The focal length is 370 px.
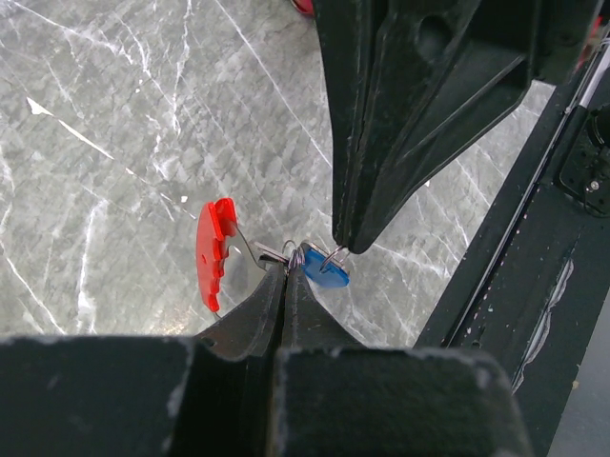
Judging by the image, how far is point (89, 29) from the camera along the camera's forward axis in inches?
14.63

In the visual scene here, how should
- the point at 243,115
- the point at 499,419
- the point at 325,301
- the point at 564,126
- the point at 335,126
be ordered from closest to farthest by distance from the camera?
the point at 499,419, the point at 335,126, the point at 325,301, the point at 243,115, the point at 564,126

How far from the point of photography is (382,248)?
36.6 cm

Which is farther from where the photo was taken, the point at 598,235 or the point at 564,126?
the point at 564,126

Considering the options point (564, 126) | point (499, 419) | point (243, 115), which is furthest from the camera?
point (564, 126)

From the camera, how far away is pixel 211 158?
0.360 m

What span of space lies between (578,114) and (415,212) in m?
0.256

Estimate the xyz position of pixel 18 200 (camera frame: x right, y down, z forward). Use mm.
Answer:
(-250, -27, 324)

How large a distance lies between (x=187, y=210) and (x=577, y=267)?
1.324 feet

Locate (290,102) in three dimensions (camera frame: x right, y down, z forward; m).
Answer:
(-0.014, -0.134, 0.387)

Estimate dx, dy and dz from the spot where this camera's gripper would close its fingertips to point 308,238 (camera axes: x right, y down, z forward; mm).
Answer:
(10, -10, 208)

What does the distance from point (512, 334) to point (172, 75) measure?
1.395 feet

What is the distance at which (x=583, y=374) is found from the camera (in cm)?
36.4

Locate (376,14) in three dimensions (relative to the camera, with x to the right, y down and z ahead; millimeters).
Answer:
(17, -49, 85)

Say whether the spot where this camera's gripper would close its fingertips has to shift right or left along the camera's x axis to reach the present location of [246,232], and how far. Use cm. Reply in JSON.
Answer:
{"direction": "left", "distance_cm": 4.8}

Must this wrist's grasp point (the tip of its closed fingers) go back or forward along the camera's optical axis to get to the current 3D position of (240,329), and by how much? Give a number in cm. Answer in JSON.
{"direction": "back", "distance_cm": 6.5}

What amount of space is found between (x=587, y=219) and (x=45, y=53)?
0.588 metres

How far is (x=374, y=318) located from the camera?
0.349 m

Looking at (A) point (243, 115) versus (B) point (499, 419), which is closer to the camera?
(B) point (499, 419)

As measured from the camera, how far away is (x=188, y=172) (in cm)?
35.3

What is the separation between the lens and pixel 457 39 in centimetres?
7.6

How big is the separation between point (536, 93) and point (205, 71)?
385mm

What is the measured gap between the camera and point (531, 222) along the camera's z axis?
39.7cm

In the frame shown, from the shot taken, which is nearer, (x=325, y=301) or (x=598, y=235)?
(x=325, y=301)

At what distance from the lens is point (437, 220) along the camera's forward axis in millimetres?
383

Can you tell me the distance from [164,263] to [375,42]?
0.950ft

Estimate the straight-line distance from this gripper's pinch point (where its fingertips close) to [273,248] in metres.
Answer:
0.201
